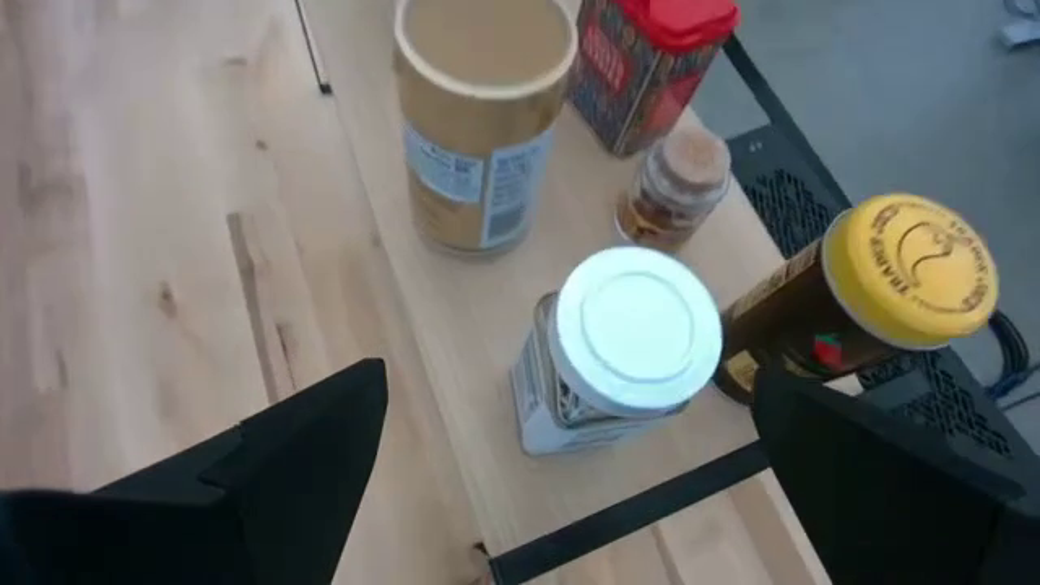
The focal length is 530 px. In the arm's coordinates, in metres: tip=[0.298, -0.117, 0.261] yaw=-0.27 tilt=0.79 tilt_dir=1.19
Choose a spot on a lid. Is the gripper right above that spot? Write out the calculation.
Lid: at (634, 330)
Spot straight below the gripper: (514, 463)
Gap right in the picture ≈ 0.020 m
Gap up in the picture ≈ 0.020 m
Picture right, in the arm's axes = (cos(yaw), sin(yaw)) = (cos(-0.27), sin(-0.27)) = (0.964, -0.267)
Picture up, in the arm's axes = (-sin(yaw), cos(yaw)) = (0.267, 0.964)
Move = gap right * picture right + gap up * picture up = 0.020 * (0.964, -0.267) + 0.020 * (0.267, 0.964) = (0.025, 0.014) m
New position = tip + move = (0.298, -0.117) + (0.025, 0.014) = (0.323, -0.103) m
Distance to move = sqrt(0.025^2 + 0.014^2) = 0.029 m
Lined up (within 0.02 m)? 0.029 >= 0.02, so no
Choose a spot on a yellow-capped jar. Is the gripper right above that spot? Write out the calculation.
Yellow-capped jar: at (883, 291)
Spot straight below the gripper: (514, 463)
Gap right in the picture ≈ 0.098 m
Gap up in the picture ≈ 0.036 m
Picture right, in the arm's axes = (cos(yaw), sin(yaw)) = (cos(-0.27), sin(-0.27)) = (0.964, -0.267)
Picture up, in the arm's axes = (-sin(yaw), cos(yaw)) = (0.267, 0.964)
Move = gap right * picture right + gap up * picture up = 0.098 * (0.964, -0.267) + 0.036 * (0.267, 0.964) = (0.104, 0.009) m
New position = tip + move = (0.298, -0.117) + (0.104, 0.009) = (0.402, -0.108) m
Distance to move = sqrt(0.104^2 + 0.009^2) = 0.104 m
Lined up (within 0.02 m)? 0.104 >= 0.02, so no
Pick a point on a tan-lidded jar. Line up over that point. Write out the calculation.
Tan-lidded jar: at (485, 49)
Spot straight below the gripper: (514, 463)
Gap right in the picture ≈ -0.021 m
Gap up in the picture ≈ 0.114 m
Picture right, in the arm's axes = (cos(yaw), sin(yaw)) = (cos(-0.27), sin(-0.27)) = (0.964, -0.267)
Picture up, in the arm's axes = (-sin(yaw), cos(yaw)) = (0.267, 0.964)
Move = gap right * picture right + gap up * picture up = -0.021 * (0.964, -0.267) + 0.114 * (0.267, 0.964) = (0.010, 0.116) m
New position = tip + move = (0.298, -0.117) + (0.010, 0.116) = (0.308, -0.001) m
Distance to move = sqrt(0.010^2 + 0.116^2) = 0.116 m
Lined up already (within 0.02 m)? 0.116 >= 0.02, so no
